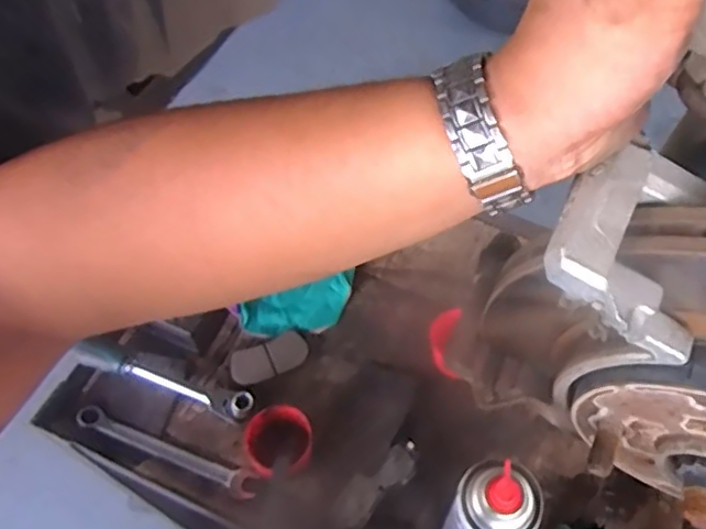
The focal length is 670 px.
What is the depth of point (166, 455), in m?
0.69
